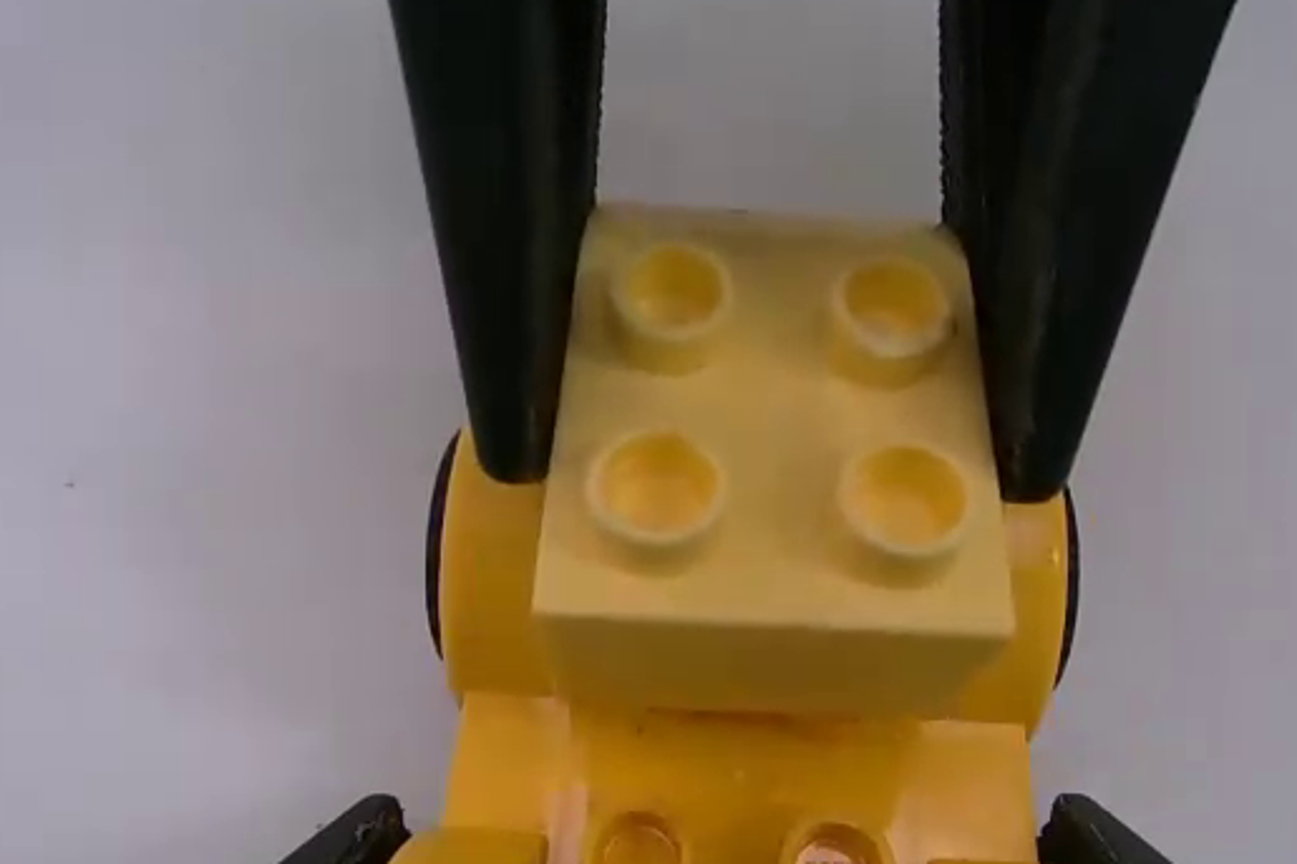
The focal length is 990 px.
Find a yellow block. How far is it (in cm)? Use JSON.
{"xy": [774, 537], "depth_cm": 6.9}
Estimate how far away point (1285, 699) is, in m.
0.111
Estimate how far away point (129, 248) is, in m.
0.144
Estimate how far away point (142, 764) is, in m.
0.106
